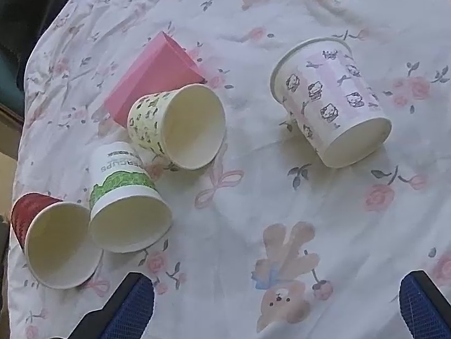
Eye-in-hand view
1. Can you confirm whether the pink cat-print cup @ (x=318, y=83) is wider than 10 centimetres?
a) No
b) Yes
a
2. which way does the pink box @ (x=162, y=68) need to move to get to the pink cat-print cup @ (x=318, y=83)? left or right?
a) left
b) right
b
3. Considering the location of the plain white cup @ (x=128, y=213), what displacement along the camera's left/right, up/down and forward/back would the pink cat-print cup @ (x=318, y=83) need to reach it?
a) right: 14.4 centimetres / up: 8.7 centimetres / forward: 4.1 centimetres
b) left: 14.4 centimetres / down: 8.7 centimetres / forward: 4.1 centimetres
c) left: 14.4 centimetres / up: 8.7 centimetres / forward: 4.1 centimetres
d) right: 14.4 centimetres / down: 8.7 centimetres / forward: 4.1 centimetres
b
